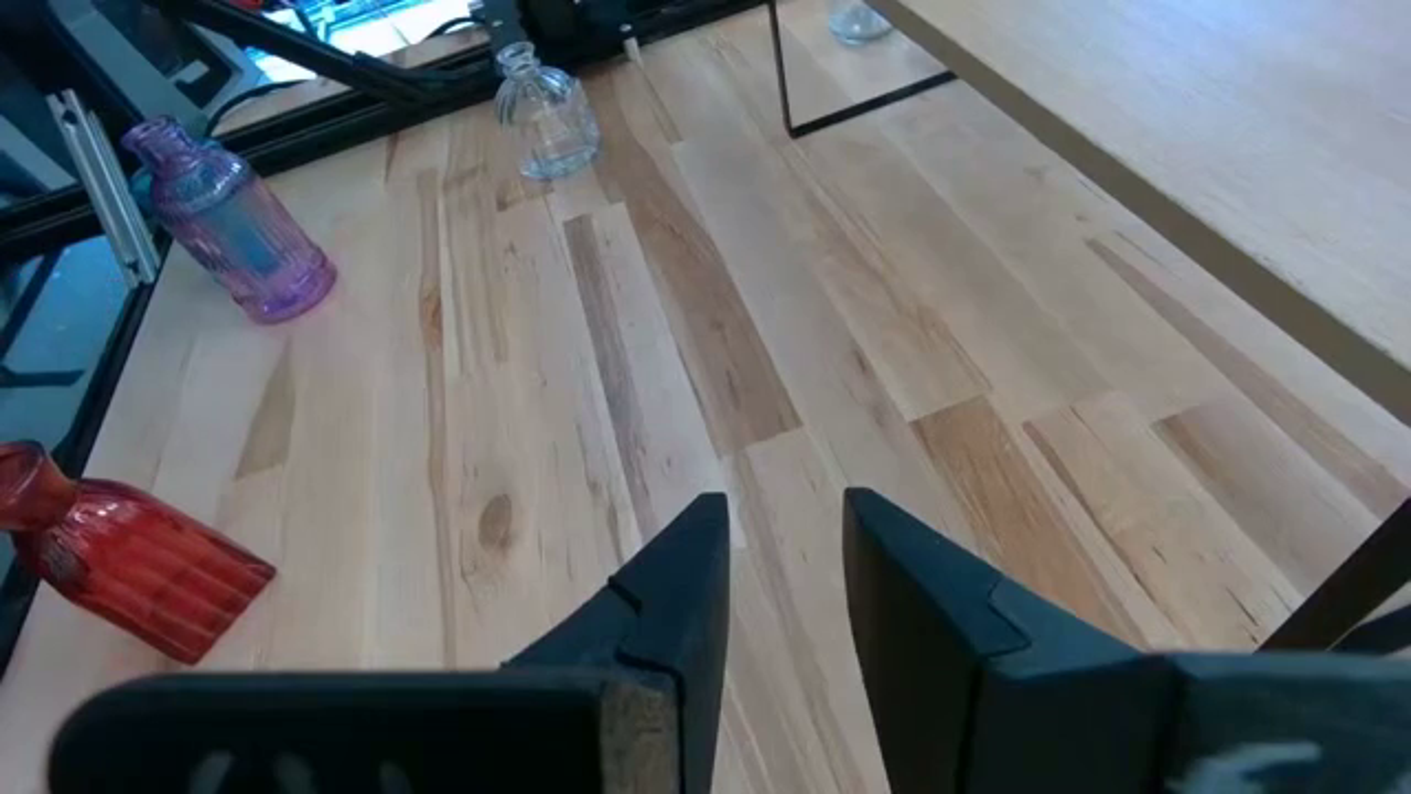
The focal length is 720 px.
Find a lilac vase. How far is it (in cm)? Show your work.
Position in the image: (232, 221)
Opposite edges: (185, 250), (262, 184)
Size in the image = sqrt((262 - 185)^2 + (250 - 184)^2) = 101 px
Actual size ≈ 6.2 cm
Distance from the camera = focal length * actual size / size in the image = 720 * 6.2 / 101 = 44.2 cm
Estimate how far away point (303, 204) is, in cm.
58.1
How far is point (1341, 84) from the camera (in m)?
0.196
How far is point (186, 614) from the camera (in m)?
0.317
